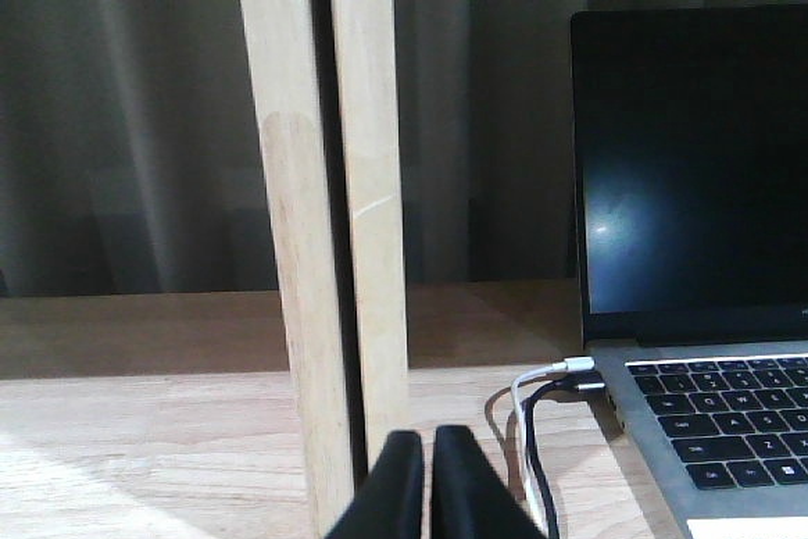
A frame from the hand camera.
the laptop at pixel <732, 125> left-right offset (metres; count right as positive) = +0.201
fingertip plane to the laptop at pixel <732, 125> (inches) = 13.9
